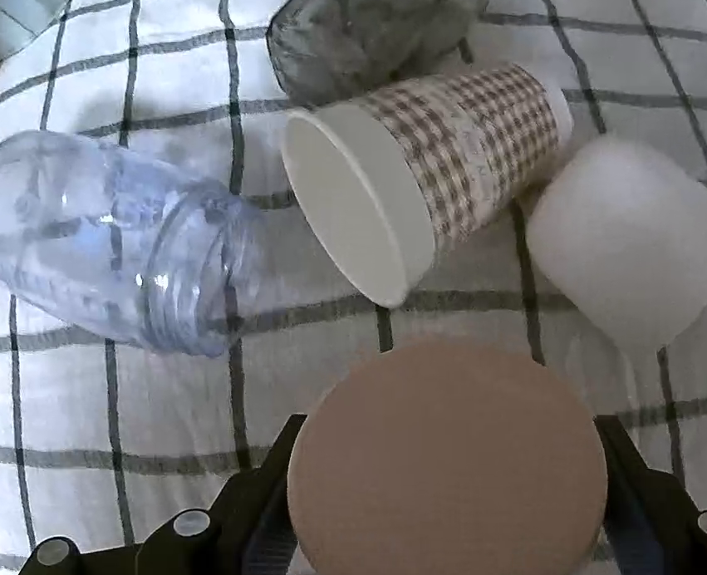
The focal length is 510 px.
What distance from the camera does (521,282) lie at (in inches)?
7.84

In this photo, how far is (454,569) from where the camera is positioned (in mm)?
76

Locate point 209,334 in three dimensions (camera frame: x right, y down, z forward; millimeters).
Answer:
(-52, 16, 179)

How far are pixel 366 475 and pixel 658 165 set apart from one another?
0.14 metres

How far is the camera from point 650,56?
226 millimetres

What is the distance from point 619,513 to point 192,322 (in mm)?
131

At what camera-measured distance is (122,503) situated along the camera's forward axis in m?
0.19

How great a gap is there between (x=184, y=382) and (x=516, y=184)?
0.15 metres

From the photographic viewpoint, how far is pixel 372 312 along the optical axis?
20.2cm

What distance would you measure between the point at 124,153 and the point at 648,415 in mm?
228

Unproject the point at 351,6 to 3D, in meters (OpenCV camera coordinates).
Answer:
(-0.005, -0.111, 0.182)

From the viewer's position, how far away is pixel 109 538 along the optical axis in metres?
0.19

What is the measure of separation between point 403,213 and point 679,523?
0.10m

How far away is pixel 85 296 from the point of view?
15.5 centimetres

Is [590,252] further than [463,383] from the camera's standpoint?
Yes

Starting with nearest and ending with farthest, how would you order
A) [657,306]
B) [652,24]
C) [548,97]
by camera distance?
1. [657,306]
2. [548,97]
3. [652,24]

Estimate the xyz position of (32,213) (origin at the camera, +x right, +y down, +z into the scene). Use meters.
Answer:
(-0.117, -0.026, 0.157)

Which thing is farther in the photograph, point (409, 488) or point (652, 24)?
point (652, 24)

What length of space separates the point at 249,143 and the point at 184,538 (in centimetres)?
18.7

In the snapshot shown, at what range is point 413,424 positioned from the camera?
0.09 m

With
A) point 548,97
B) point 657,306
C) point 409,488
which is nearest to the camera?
point 409,488

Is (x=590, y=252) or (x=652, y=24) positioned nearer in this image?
(x=590, y=252)

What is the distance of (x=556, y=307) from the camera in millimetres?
195
